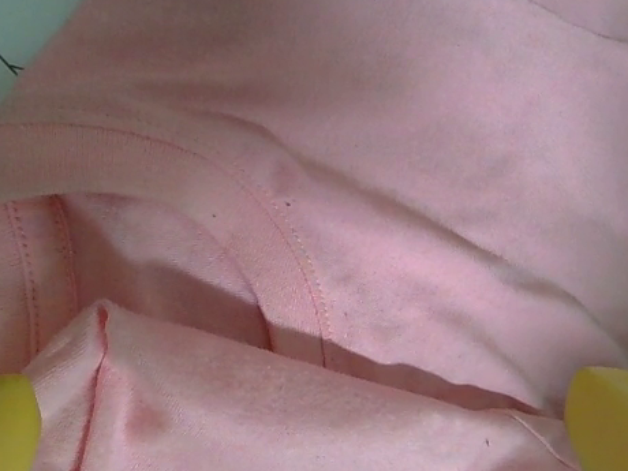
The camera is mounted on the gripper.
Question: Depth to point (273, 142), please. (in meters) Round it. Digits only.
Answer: 0.14

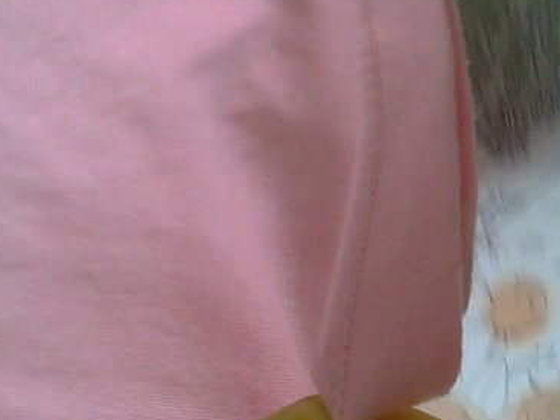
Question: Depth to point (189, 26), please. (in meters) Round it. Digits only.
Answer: 0.21

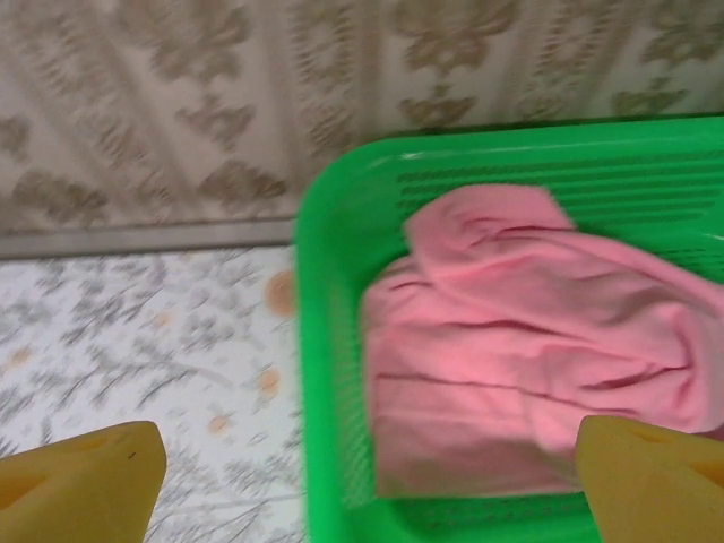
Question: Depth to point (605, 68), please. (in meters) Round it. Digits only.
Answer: 0.27

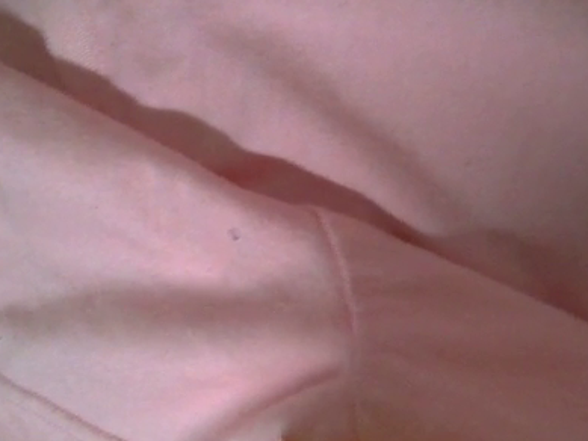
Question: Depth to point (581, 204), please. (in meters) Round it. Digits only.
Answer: 0.09

